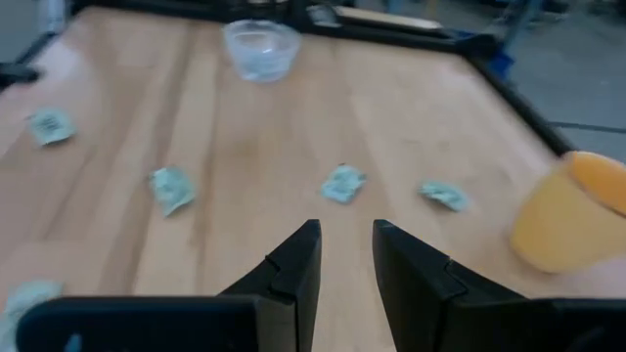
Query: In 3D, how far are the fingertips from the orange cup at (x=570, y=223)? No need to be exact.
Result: 26 centimetres.
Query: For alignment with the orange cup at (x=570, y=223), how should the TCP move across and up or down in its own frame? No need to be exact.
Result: 21 centimetres to the right / 7 centimetres down.
